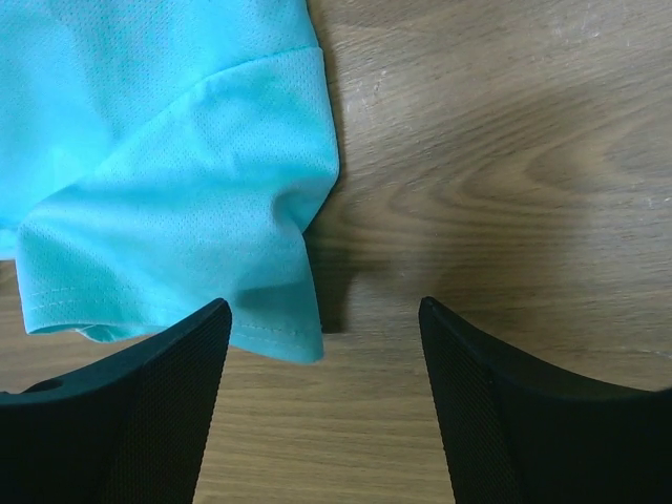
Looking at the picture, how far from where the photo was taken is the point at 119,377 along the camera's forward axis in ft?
0.265

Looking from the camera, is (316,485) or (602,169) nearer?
(602,169)

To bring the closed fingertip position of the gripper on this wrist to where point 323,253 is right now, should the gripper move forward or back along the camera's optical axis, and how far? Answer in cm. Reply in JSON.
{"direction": "forward", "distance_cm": 2.0}

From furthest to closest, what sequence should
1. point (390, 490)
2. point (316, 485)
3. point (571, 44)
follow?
point (316, 485), point (390, 490), point (571, 44)

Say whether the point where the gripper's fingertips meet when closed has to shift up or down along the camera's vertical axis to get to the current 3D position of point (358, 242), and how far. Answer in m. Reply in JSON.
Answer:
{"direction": "up", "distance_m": 0.024}

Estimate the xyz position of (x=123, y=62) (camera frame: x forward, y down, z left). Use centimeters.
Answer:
(15.7, -7.4, 8.3)

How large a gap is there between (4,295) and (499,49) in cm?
33.8

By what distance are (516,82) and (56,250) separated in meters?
0.189

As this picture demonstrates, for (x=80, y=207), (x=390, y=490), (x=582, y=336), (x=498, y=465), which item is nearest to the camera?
(x=498, y=465)

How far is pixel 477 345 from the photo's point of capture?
0.319 feet

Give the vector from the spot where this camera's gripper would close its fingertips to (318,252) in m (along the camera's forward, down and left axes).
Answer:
(0.021, -0.020, 0.002)

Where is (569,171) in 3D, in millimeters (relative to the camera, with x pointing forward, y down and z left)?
(124, -25, -70)

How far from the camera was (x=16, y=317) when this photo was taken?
288 millimetres

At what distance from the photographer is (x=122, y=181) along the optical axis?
173 millimetres

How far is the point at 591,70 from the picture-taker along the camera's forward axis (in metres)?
0.114

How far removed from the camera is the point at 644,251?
0.123 meters

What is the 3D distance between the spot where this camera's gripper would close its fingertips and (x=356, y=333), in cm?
3.2

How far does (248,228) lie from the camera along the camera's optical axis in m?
0.153

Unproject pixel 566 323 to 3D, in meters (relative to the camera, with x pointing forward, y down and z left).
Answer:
(0.139, 0.024, -0.077)

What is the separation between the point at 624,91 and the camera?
113 millimetres

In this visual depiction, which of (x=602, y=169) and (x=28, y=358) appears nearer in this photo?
(x=602, y=169)

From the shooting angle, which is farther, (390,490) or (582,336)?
(390,490)

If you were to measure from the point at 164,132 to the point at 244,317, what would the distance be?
80 millimetres

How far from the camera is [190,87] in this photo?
0.156 meters

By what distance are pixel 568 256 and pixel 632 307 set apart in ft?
0.081

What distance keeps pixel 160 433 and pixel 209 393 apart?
0.033m

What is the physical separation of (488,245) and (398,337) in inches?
2.08
